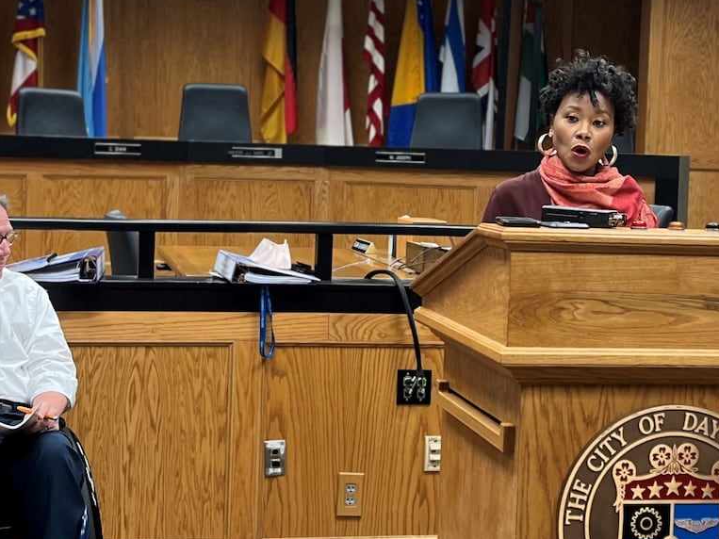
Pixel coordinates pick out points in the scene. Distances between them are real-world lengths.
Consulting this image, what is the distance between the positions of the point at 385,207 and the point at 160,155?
1223mm

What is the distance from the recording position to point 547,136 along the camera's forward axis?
10.8 ft

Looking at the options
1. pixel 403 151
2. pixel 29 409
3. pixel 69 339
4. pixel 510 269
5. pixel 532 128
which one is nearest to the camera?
pixel 510 269

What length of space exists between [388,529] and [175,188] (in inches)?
160

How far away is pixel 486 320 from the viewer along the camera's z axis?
218cm

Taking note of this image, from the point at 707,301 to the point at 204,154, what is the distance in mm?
5705

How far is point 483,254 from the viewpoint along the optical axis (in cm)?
221

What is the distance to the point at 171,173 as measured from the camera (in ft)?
25.1

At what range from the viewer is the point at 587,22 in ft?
40.1

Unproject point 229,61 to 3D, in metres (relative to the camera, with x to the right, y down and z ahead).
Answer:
(-1.01, -1.61, 11.64)

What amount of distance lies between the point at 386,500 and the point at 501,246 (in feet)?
6.12

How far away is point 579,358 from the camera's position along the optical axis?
6.77 ft

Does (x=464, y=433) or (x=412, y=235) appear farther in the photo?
(x=412, y=235)

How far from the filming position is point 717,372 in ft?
6.96

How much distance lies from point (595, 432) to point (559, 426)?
5 cm

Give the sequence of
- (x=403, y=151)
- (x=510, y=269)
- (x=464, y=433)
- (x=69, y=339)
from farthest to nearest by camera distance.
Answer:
(x=403, y=151) > (x=69, y=339) > (x=464, y=433) > (x=510, y=269)

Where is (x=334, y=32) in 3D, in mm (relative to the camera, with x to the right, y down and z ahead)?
(-184, -1782, 11304)

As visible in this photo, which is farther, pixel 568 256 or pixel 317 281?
pixel 317 281

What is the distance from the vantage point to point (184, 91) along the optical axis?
29.6ft

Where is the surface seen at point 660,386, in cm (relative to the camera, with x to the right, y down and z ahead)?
(43, 17, 212)

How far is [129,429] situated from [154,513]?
221 mm

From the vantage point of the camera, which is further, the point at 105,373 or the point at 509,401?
the point at 105,373

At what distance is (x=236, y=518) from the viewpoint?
12.3ft
